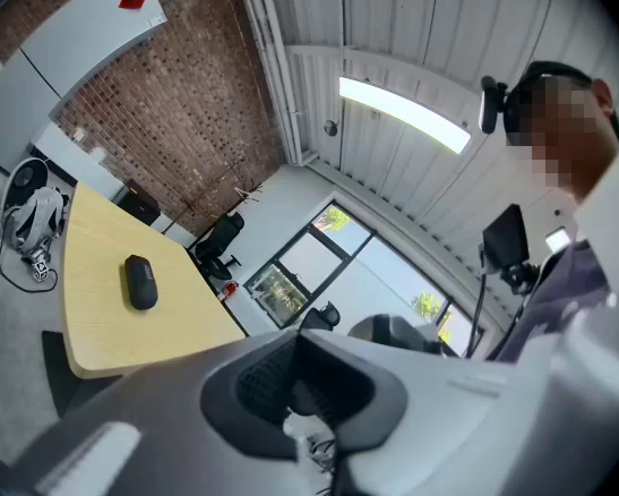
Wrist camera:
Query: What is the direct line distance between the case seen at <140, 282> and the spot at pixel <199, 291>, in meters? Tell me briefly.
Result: Somewhere around 0.32 meters.
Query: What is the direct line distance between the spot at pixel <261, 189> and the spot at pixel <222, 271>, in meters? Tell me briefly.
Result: Somewhere around 1.55 meters.
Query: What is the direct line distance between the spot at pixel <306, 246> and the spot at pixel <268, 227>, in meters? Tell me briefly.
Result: Somewhere around 0.66 meters.
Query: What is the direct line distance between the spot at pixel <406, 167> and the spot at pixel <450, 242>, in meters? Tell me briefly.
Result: Somewhere around 1.21 meters.
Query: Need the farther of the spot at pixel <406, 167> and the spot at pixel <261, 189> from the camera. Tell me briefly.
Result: Farther: the spot at pixel <261, 189>
